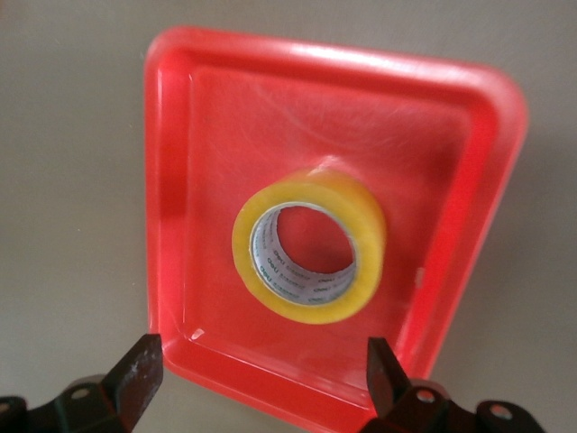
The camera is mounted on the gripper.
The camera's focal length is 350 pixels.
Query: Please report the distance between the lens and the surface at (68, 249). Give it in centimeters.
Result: About 41.0cm from the camera.
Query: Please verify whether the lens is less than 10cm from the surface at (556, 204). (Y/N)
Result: N
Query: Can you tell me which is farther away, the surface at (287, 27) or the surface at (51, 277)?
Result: That would be the surface at (51, 277).
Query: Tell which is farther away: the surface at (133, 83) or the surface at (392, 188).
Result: I think the surface at (133, 83).
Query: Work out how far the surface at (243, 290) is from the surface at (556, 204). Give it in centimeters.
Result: About 26.4cm.
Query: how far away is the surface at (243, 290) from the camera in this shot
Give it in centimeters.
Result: 34.3cm.
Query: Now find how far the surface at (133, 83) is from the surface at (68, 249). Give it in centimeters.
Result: My estimate is 22.4cm.
